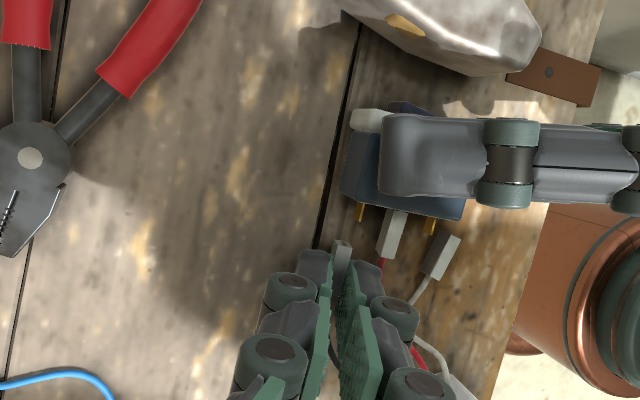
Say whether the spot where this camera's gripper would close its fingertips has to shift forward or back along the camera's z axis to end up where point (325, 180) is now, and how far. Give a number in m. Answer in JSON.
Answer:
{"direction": "forward", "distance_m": 0.022}

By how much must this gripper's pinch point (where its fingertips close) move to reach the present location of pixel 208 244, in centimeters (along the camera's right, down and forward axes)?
(-4.8, -2.0, 1.3)

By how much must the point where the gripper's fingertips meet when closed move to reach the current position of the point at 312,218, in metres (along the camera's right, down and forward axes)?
(-0.008, -0.030, 0.023)

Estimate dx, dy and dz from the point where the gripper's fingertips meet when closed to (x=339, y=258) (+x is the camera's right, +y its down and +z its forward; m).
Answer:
(0.002, -0.015, 0.012)

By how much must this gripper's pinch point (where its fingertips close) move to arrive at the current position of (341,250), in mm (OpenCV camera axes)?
(3, -18, 12)

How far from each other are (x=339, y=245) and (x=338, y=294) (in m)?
0.019

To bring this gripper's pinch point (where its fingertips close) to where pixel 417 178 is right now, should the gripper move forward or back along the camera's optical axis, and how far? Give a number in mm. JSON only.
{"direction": "back", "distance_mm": 19}

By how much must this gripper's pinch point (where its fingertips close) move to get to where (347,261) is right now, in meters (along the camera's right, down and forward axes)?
(0.005, -0.014, 0.013)

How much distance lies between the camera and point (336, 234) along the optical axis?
19.3 centimetres

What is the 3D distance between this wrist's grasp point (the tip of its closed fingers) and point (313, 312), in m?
0.038

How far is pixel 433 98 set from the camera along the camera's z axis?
194 mm

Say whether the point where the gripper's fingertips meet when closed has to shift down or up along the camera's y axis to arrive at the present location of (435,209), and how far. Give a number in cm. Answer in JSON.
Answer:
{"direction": "up", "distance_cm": 3.4}

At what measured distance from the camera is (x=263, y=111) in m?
0.176

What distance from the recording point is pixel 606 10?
0.941 meters

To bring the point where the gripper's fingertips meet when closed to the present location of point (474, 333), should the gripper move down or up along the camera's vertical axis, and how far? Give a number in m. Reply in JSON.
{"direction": "down", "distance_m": 0.026}

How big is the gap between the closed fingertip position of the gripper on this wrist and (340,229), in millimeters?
37

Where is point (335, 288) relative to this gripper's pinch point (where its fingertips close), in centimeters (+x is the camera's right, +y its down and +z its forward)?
(0.1, -0.3, 1.4)

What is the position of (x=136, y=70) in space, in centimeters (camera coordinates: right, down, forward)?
(-5.9, -4.1, 15.0)
